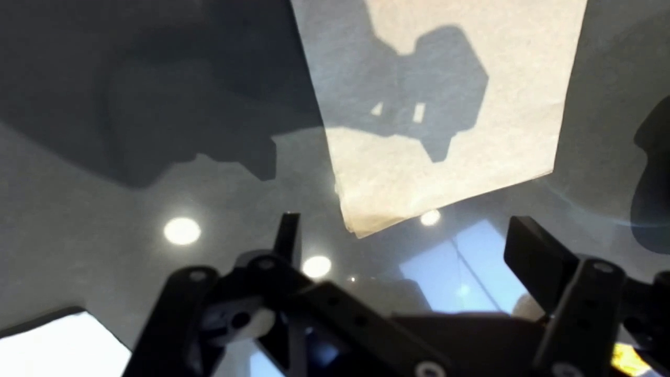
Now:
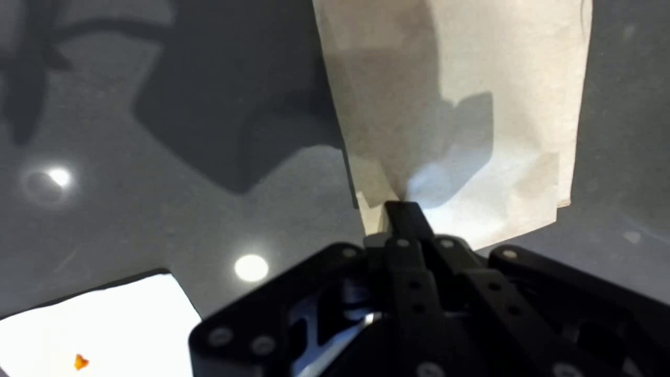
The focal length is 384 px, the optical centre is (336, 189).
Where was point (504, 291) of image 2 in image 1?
on the gripper
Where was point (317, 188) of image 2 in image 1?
[262, 203]
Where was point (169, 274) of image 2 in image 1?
[85, 312]
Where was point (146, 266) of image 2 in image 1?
[53, 303]
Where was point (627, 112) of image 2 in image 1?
[584, 108]
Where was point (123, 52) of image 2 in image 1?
out of view
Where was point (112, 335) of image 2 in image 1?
out of view
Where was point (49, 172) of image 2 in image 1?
out of view
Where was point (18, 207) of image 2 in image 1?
out of view
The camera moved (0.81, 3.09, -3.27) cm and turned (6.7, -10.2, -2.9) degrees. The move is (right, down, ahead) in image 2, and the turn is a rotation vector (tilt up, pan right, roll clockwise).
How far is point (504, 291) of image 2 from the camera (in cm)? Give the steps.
Match in image 1: it moves with the camera, so can't triangulate
Depth: about 9.6 cm
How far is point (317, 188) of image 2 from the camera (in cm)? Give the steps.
Match in image 1: (262, 203)
Lens distortion: small
Without the rotation = (262, 203) rotated by (-6.7, 10.2, 2.9) degrees = (329, 246)
Parallax in y = 246 - 188 = 58 px
Pixels from centre = 246 - 189 = 57 px
Depth = (focal length * move down - pixels from centre * move ahead) / parallax = (384 * 3.09 - 57 * (-3.27)) / 58 = (1186.56 - (-186.39)) / 58 = 1372.95 / 58 = 23.7 cm
